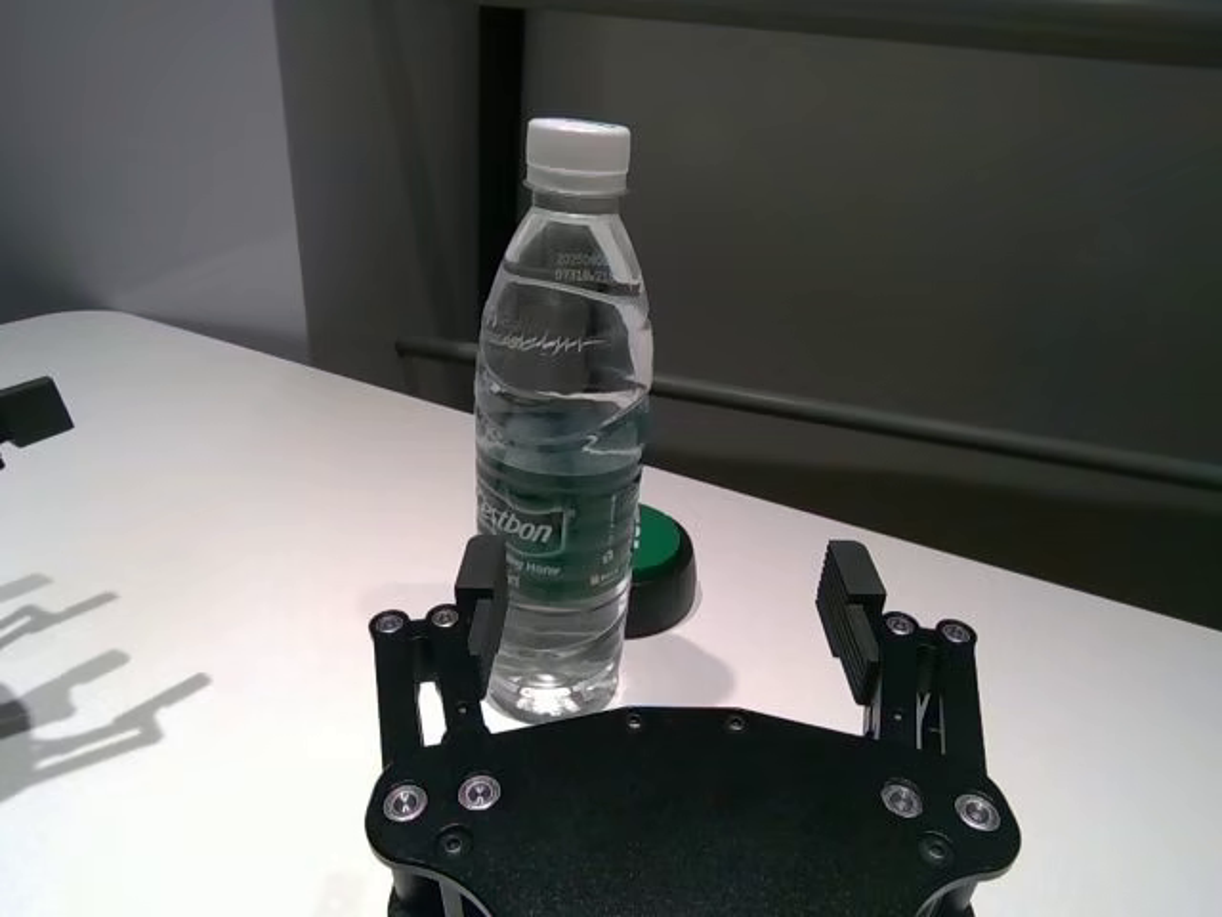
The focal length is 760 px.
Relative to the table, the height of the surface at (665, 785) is 15.2 cm.
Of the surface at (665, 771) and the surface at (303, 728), the surface at (303, 728) is lower.
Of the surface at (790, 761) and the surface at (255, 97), the surface at (255, 97) is higher.
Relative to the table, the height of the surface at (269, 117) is 18.4 cm.
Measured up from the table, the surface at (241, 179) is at 13.7 cm.
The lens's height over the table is 23.8 cm.
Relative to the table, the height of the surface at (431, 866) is 14.8 cm.
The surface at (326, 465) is 0.0 cm above the table.
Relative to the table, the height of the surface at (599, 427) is 13.4 cm.
